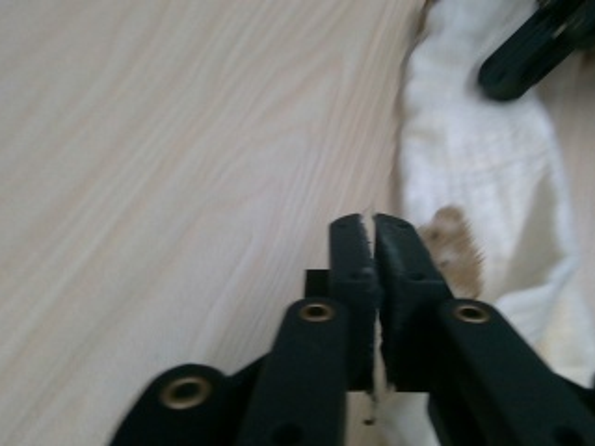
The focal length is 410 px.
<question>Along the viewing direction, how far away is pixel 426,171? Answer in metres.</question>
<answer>0.19 metres from the camera.</answer>
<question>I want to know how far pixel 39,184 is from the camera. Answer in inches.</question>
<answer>About 8 inches from the camera.</answer>
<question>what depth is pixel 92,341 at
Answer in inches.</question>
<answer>Close to 6 inches.</answer>
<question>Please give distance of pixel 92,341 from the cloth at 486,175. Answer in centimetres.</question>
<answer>That's roughly 19 centimetres.</answer>
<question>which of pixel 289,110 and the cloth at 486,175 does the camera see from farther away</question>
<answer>That's pixel 289,110.</answer>
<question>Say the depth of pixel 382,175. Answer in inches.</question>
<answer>Somewhere near 8 inches.</answer>
